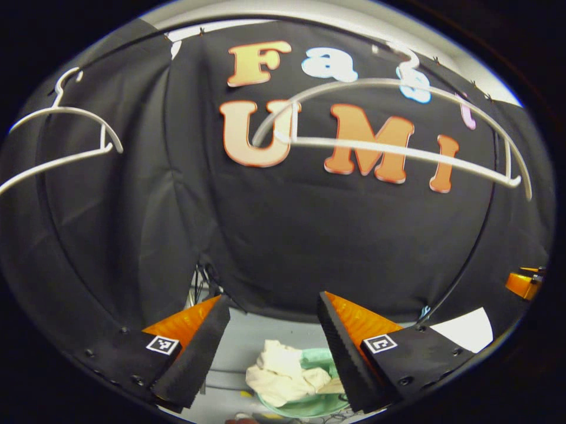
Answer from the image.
Of the two, pixel (271, 245) and pixel (257, 127), the farther is pixel (271, 245).
Of pixel (154, 331) and pixel (381, 175), the one nearer the lens is pixel (154, 331).
From the lens, pixel (189, 271) is about 875 millimetres away.
In this photo, of pixel (134, 163) and pixel (143, 196), the one closer to the camera is pixel (134, 163).
distance from pixel (134, 163) to pixel (271, 245) is roughly 737 millimetres
Measured in 3D, the distance from pixel (154, 331) to pixel (143, 196) is 745 millimetres.
A straight line from pixel (381, 175) to pixel (189, 271) would be 1057 millimetres long.
